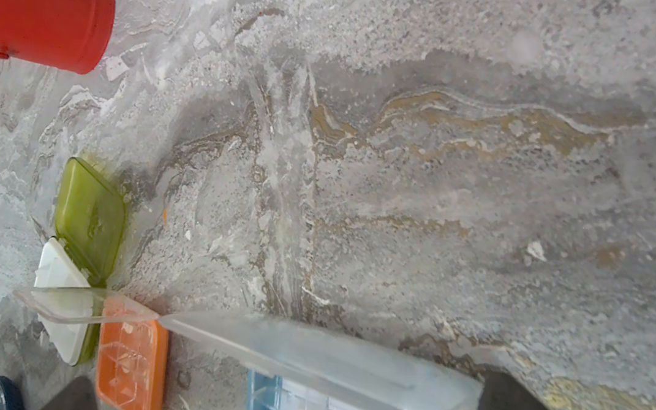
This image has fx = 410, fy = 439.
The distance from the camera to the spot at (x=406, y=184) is 0.191 m.
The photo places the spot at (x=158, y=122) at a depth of 0.294 m.
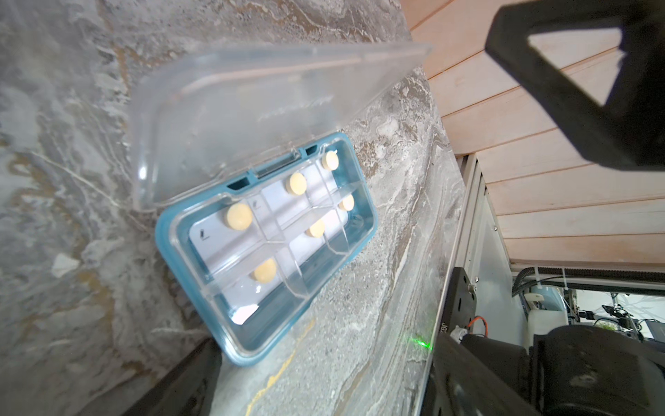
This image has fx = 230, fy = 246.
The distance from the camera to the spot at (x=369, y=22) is 0.206 m.
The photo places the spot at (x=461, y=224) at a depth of 0.328 m.
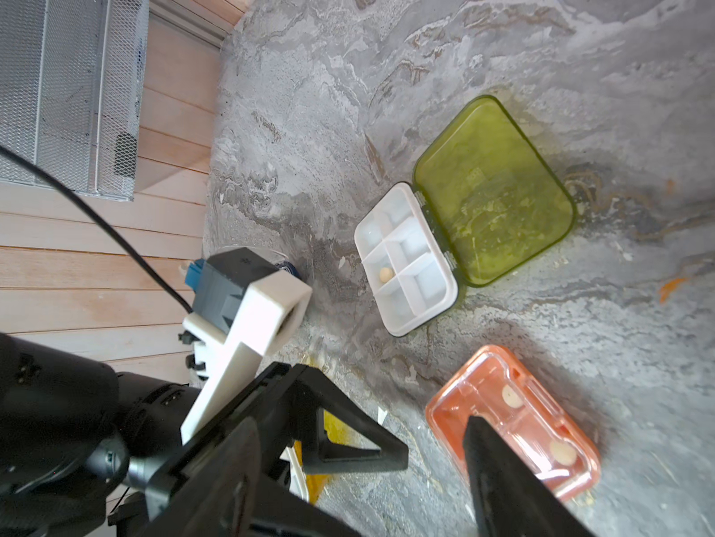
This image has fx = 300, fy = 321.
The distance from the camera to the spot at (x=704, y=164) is 0.120 m.
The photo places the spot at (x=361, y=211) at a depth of 0.277 m.
